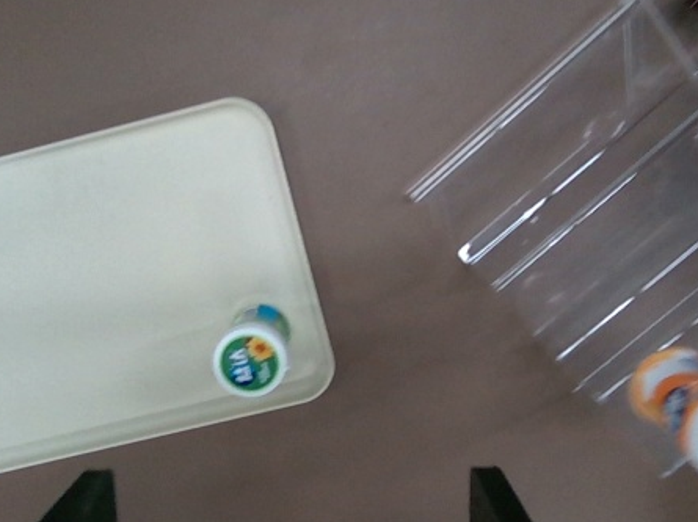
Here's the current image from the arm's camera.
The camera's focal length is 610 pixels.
Looking at this photo, what's the depth of point (345, 358)? Reply in plain English.
Answer: Point (345, 358) lies at roughly 53.6 centimetres from the camera.
Can you tell how far point (474, 377) is from the camera? Reply in plain English.
Answer: Looking through the camera, point (474, 377) is about 54.1 centimetres away.
Quick one: depth of point (490, 69)? Reply in plain English.
Answer: The z-distance from the camera to point (490, 69) is 49.7 centimetres.
how far away is point (327, 104) from the camera in this shot
Reply in plain English.
Answer: The z-distance from the camera to point (327, 104) is 49.9 centimetres.
Report the depth value at point (551, 486). Reply in plain English.
Answer: From the look of it, point (551, 486) is 55.9 centimetres from the camera.
